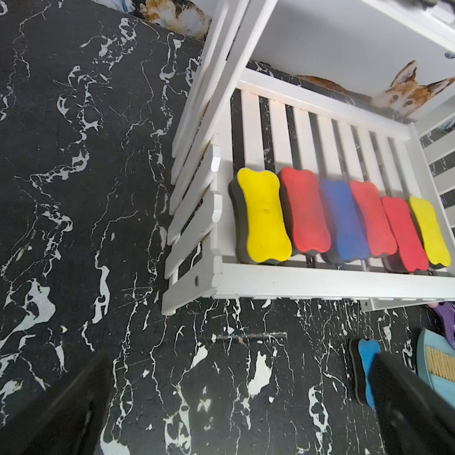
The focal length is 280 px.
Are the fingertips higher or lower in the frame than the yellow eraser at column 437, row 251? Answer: Lower.
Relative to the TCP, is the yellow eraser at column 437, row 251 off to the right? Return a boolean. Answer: True
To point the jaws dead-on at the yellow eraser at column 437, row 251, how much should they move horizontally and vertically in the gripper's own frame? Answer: 8 inches to the right / 3 inches down.
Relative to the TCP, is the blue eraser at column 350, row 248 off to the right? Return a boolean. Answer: True
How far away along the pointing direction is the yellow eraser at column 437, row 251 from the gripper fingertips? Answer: Roughly 7 inches.
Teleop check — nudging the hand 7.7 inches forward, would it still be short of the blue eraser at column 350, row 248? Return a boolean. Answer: False
